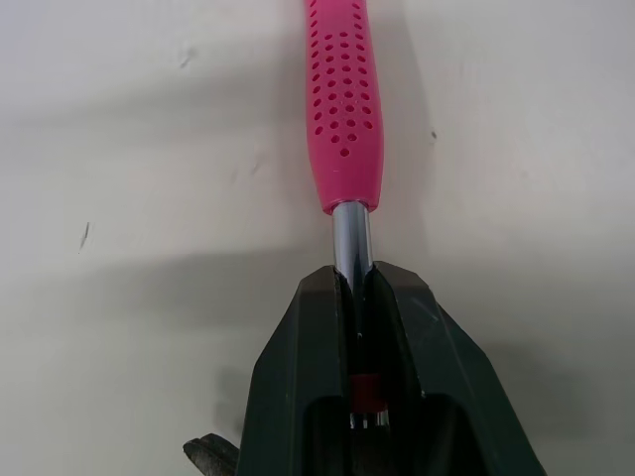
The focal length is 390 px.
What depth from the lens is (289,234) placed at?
0.368 ft

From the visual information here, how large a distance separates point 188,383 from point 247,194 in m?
0.055

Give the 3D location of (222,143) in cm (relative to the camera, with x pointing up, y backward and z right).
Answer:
(3.1, -12.6, -3.2)

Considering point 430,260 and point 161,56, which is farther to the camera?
point 161,56

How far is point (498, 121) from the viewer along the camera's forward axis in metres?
0.125

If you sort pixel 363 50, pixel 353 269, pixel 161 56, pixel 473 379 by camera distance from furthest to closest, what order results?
1. pixel 161 56
2. pixel 363 50
3. pixel 353 269
4. pixel 473 379

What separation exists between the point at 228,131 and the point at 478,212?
0.082m

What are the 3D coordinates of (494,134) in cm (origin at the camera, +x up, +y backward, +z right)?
(3.3, -12.3, 5.5)

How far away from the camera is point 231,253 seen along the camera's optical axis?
0.368 feet

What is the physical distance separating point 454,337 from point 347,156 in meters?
0.054

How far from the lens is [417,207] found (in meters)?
0.114

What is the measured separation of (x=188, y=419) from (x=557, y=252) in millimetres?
109

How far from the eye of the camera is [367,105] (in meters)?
0.106

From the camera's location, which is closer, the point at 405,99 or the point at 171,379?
the point at 171,379

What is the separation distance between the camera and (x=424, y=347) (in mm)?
63

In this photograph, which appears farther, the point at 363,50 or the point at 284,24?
the point at 284,24

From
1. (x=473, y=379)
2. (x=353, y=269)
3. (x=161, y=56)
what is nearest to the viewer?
(x=473, y=379)

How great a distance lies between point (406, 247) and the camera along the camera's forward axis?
0.110 m

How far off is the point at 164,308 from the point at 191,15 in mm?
112

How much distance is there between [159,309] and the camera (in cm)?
10.8

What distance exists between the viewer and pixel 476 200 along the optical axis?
11.5 cm

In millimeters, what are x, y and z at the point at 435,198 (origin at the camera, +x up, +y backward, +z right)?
(12, -115, 33)
